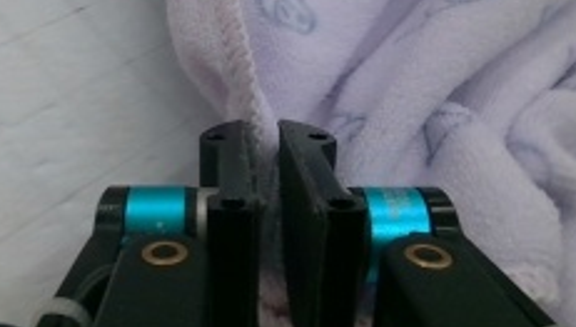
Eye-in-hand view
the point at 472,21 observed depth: 0.142 metres
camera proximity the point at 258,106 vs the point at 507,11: the point at 258,106
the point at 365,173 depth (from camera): 0.123 metres
